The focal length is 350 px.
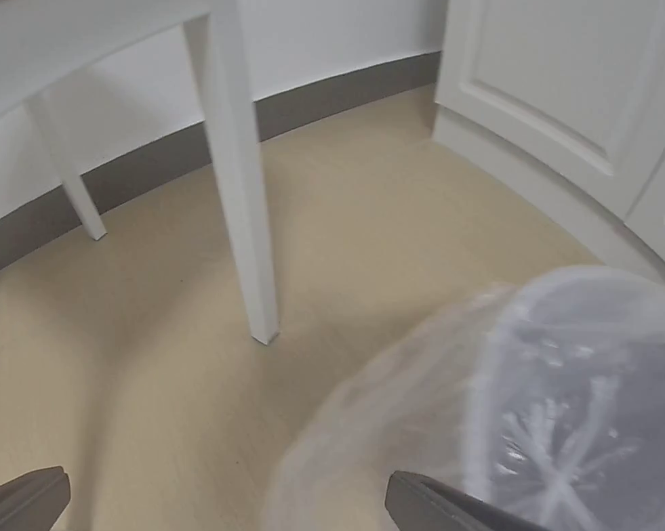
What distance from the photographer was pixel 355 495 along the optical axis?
1.031ft

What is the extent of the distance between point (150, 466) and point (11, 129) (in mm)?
535

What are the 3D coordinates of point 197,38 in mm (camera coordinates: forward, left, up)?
(168, 66, 129)

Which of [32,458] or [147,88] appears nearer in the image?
[32,458]

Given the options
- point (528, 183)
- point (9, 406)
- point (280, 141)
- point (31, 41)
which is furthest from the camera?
point (280, 141)

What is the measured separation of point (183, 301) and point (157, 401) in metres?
0.149

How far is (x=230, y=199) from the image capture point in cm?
25.9

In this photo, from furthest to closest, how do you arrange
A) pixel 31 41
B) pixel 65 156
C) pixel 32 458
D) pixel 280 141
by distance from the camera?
pixel 280 141
pixel 65 156
pixel 32 458
pixel 31 41

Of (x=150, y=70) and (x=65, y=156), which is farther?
(x=150, y=70)

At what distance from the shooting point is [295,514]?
0.295 m

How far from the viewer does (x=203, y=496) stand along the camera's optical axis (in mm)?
292

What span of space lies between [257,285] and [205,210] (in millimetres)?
311

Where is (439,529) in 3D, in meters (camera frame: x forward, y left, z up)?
(0.066, -0.027, -0.056)

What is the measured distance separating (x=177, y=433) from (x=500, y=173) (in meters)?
0.694

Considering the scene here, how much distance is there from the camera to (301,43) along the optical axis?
2.139 ft

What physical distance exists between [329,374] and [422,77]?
0.877 meters

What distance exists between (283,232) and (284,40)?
390mm

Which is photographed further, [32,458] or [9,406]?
[9,406]

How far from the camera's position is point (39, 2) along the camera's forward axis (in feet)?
0.272

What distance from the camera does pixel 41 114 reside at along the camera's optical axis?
0.347 m

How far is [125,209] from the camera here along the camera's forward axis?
22.54 inches

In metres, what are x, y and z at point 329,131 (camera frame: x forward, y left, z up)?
(0.764, -0.002, 0.292)

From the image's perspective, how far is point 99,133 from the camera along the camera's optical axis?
0.484 m
